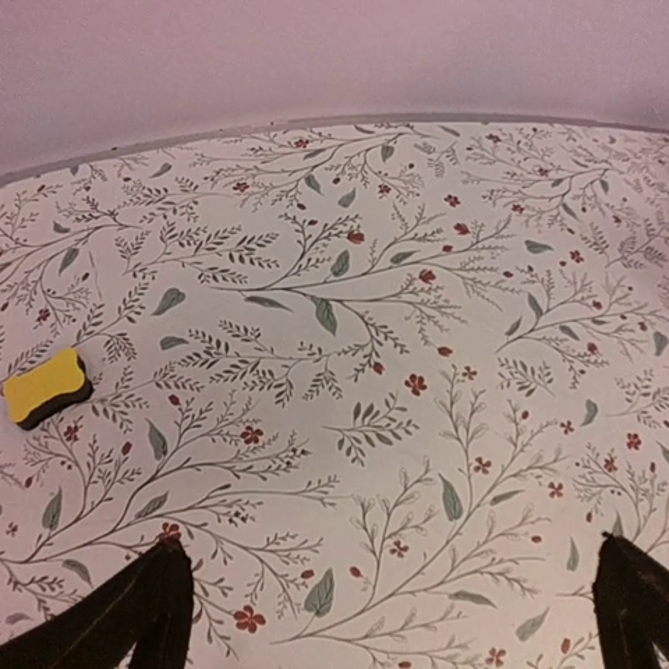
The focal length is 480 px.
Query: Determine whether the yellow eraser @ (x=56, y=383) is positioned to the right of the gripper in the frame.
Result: no
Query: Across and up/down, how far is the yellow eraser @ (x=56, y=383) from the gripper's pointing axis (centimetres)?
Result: left: 24.5, then down: 7.2
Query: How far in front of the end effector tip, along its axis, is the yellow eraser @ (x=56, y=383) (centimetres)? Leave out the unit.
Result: 17.7
